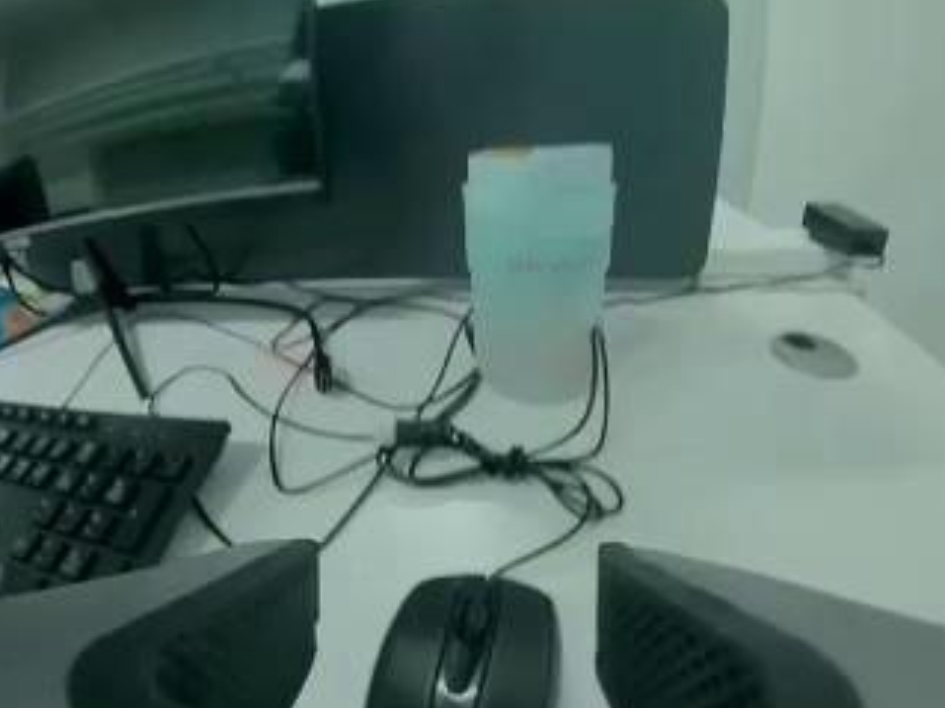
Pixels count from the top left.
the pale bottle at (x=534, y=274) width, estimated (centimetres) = 7.1
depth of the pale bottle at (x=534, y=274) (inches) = 8.7
